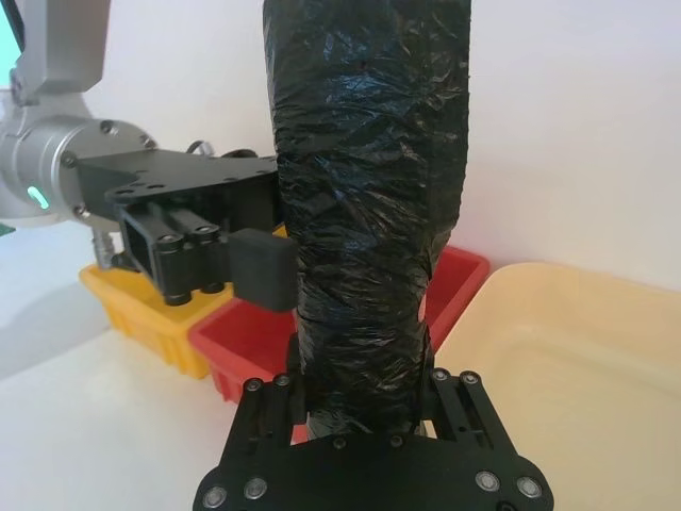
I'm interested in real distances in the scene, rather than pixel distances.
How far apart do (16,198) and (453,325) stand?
31.2 centimetres

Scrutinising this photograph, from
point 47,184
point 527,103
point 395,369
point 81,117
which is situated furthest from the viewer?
point 527,103

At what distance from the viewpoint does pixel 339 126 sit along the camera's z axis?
0.11 metres

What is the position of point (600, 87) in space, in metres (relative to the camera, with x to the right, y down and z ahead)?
(0.190, -0.124, 0.305)

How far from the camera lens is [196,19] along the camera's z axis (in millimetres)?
517

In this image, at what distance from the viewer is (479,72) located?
353 mm

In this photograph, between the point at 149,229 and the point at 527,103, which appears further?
the point at 527,103

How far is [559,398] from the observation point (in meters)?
0.35

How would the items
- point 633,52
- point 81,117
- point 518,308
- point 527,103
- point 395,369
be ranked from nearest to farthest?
1. point 395,369
2. point 81,117
3. point 633,52
4. point 527,103
5. point 518,308

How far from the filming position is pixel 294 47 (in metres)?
0.10

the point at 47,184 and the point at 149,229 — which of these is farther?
the point at 47,184

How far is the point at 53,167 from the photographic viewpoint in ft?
0.63

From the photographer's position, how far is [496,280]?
1.268 ft

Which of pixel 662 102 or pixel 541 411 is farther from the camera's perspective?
pixel 541 411

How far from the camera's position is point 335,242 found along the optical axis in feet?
0.40

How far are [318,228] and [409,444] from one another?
6.6 centimetres

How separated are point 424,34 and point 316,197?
49 mm

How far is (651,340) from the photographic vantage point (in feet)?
1.18

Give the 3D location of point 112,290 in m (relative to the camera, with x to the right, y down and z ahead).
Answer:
(-0.226, 0.034, 0.409)

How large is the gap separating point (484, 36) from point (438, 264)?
21.8 centimetres

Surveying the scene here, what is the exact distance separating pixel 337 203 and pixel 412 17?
0.05 metres

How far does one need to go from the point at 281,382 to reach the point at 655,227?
332 millimetres

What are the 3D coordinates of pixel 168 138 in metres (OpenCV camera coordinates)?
(-0.277, -0.187, 0.666)
